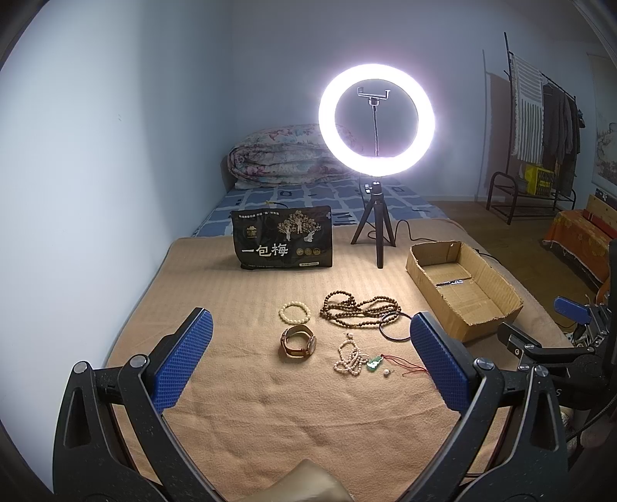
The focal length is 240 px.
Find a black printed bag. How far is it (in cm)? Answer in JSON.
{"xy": [294, 238], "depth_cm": 55.1}
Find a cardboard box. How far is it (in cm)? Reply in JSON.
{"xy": [467, 295], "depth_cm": 42.7}
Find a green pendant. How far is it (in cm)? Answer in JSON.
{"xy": [376, 361], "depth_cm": 33.0}
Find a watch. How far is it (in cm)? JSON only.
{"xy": [303, 330], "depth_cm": 39.4}
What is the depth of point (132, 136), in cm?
43.9
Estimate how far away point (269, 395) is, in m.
0.292
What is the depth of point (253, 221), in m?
0.541
